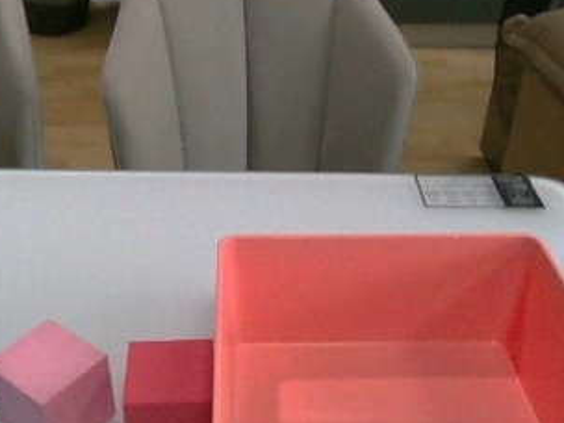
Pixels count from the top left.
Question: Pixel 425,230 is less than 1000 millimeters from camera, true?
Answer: yes

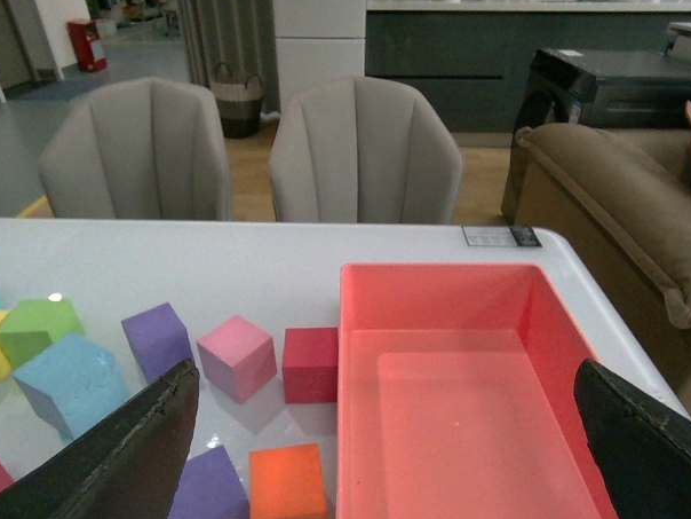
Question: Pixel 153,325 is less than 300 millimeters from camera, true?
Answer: no

